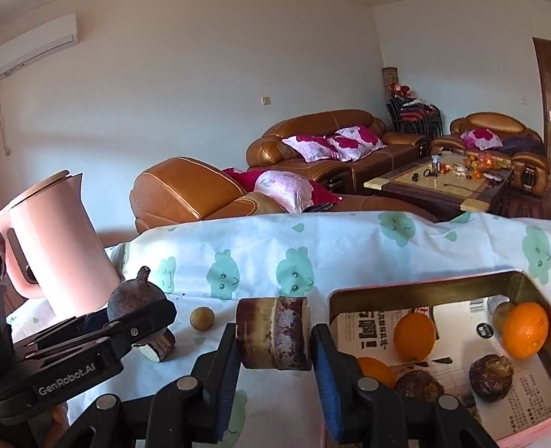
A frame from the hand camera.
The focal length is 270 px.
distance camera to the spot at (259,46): 2.54 meters
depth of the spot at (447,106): 3.27 meters
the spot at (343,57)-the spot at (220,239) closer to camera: the spot at (220,239)
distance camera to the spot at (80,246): 0.33 meters
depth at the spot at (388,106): 3.66 meters
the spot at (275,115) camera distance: 2.84 meters
